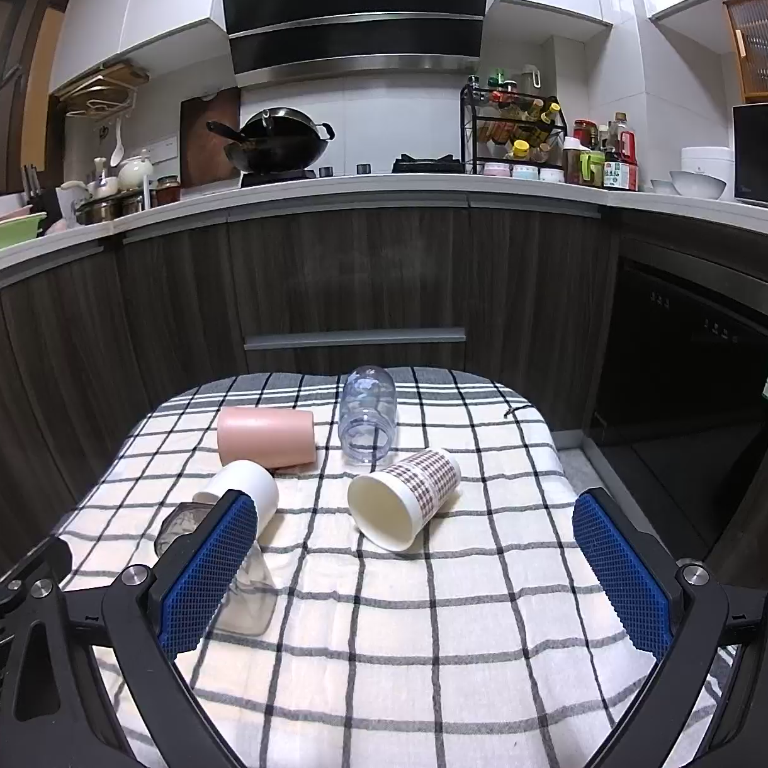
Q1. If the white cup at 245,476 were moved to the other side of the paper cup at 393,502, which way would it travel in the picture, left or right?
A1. Right.

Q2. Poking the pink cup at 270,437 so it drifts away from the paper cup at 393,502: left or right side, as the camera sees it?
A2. Right.

